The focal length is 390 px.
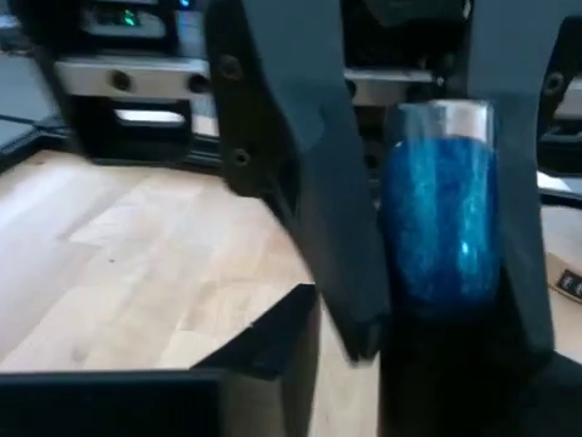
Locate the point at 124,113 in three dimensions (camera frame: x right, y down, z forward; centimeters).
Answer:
(-5.4, -3.4, 13.3)

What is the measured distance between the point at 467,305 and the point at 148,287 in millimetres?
310

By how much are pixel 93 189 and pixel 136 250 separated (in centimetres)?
12.0

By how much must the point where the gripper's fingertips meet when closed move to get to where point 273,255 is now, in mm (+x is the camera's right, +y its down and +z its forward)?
(-36, 15, 266)

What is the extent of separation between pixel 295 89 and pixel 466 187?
0.04 m

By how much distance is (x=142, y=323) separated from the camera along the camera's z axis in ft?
0.98

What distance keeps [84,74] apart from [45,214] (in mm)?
341

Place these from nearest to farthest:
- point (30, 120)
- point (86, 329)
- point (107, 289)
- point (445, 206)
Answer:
point (445, 206)
point (86, 329)
point (107, 289)
point (30, 120)

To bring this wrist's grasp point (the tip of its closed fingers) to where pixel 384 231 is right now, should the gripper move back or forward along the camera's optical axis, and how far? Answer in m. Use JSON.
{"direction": "back", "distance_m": 0.043}

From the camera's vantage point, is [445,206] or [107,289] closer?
[445,206]

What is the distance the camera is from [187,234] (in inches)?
15.36

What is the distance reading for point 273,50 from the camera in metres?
0.08

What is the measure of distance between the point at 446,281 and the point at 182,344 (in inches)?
10.29

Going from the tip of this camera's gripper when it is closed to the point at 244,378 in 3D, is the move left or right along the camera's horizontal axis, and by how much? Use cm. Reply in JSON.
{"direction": "left", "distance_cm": 2.6}

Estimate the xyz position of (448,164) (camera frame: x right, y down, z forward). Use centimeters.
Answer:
(2.5, -0.9, 6.1)

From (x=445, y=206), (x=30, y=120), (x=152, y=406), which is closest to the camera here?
(x=152, y=406)

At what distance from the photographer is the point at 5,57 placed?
3550mm

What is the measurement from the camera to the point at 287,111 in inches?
2.98

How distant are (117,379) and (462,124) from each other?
0.06 metres

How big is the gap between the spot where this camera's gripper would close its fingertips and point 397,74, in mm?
62

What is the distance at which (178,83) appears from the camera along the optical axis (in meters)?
0.11

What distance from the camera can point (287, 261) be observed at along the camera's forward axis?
369mm

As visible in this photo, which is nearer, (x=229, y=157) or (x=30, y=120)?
(x=229, y=157)

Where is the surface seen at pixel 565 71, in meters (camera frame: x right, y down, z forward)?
(0.072, -0.039, 0.096)

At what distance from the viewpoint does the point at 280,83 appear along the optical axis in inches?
3.13

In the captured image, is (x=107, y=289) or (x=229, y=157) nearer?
(x=229, y=157)

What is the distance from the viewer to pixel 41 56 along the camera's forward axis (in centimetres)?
10.6
